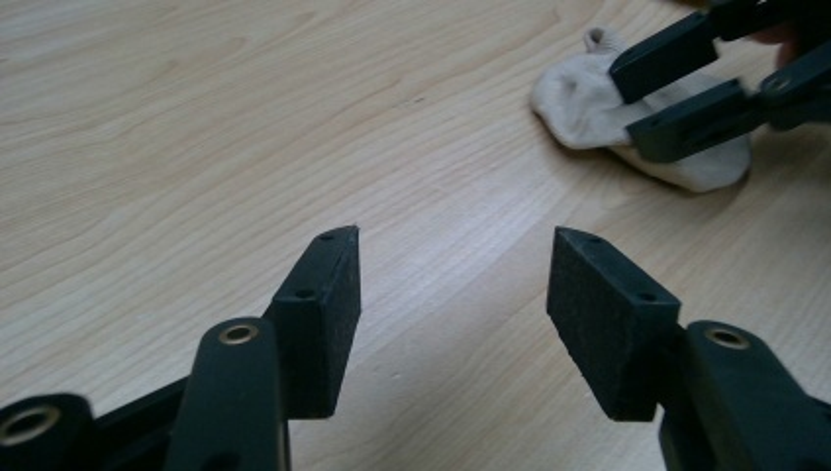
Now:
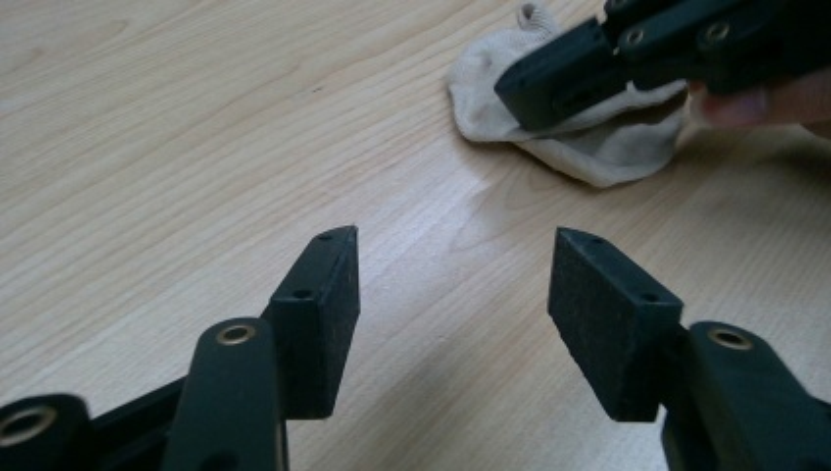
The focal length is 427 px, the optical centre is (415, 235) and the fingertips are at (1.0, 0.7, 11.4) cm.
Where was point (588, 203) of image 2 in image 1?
[678, 206]
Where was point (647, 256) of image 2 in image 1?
[736, 255]
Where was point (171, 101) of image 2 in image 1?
[291, 107]
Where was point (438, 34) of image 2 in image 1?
[522, 54]
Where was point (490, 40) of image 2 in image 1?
[566, 65]
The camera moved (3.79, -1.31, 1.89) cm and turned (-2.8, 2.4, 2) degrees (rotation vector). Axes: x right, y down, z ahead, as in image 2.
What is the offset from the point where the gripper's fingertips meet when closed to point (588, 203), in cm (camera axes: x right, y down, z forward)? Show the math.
Match in image 1: (678, 206)
Lens distortion: small
Corrected for the turn = (678, 206) rotated by (2.8, -2.4, -2) degrees = (654, 177)
Shift in x = 654 - 588 = 66 px
Pixels from centre = 654 - 415 = 239 px
Depth = (focal length * move right - pixels from centre * move ahead) / shift = (427 * 3.79 - 239 * 1.89) / 66 = (1618.33 - 451.71) / 66 = 1166.62 / 66 = 17.7 cm
Right of the camera = (x - centre x) * depth / focal length = (588 - 415) * 17.7 / 427 = 7.2 cm
Down from the camera = (y - centre y) * depth / focal length = (203 - 235) * 17.7 / 427 = -1.3 cm
Offset = (right, down, depth) - fingertips = (7.2, -1.3, 17.7) - (1.0, 0.7, 11.4) = (6.2, -2.0, 6.3) cm
Between the fingers? no
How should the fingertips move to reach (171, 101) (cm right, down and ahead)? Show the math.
Match in image 1: (291, 107)
Lens distortion: small
Corrected for the turn = (291, 107) rotated by (2.8, -2.4, -2) degrees = (264, 87)
Shift in x = 264 - 171 = 93 px
Pixels from centre = 264 - 415 = -151 px
Depth = (focal length * move right - pixels from centre * move ahead) / shift = (427 * 3.79 - (-151) * 1.89) / 93 = (1618.33 - (-285.39)) / 93 = 1903.72 / 93 = 20.5 cm
Right of the camera: about -11.9 cm
Down from the camera: about -6.5 cm
Offset = (right, down, depth) - fingertips = (-11.9, -6.5, 20.5) - (1.0, 0.7, 11.4) = (-12.9, -7.2, 9.1) cm
Between the fingers? no
